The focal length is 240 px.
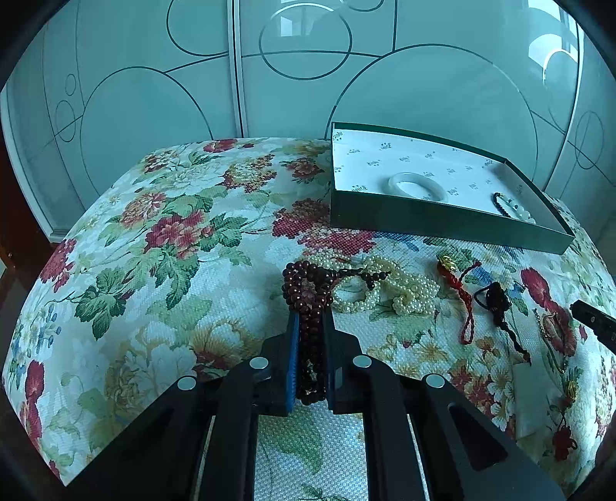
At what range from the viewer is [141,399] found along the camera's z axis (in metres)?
0.094

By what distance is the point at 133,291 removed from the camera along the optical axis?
5.78 inches

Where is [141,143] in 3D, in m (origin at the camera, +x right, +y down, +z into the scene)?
(-0.397, -0.269, 0.402)

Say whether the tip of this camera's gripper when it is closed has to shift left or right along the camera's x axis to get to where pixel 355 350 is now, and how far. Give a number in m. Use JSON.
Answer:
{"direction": "right", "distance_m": 0.017}

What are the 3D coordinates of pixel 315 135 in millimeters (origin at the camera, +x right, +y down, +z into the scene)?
(9, -222, 390)

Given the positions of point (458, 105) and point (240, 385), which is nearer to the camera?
point (240, 385)

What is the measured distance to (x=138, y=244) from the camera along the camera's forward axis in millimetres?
181

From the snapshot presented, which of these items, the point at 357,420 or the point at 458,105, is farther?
the point at 458,105

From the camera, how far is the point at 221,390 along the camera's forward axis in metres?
0.060

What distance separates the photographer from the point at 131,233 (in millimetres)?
193

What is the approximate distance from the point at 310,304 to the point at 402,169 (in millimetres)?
240

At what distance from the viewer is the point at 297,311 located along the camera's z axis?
0.119 meters

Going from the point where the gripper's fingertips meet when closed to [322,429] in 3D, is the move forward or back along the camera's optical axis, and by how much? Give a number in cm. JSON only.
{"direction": "back", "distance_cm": 3.6}

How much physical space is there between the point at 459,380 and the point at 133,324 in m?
0.217

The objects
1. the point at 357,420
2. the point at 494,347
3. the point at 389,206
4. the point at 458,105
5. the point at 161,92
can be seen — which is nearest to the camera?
the point at 357,420

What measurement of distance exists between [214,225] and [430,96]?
396 millimetres

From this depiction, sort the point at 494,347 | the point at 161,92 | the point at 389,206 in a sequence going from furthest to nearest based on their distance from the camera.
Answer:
the point at 161,92
the point at 389,206
the point at 494,347

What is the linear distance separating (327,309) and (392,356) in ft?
0.160

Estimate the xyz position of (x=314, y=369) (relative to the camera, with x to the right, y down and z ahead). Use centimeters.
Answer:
(0.2, 5.3, 10.4)

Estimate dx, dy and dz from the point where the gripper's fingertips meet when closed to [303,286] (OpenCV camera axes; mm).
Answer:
(-4, -18, 5)

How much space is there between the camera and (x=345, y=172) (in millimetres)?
261

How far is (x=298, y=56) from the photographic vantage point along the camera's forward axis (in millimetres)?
281

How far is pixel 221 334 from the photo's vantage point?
12.9 centimetres

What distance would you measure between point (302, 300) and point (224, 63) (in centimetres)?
42.5

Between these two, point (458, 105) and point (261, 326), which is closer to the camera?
point (261, 326)

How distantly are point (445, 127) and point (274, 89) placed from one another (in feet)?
1.029

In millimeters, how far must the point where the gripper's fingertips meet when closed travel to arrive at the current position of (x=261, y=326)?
30
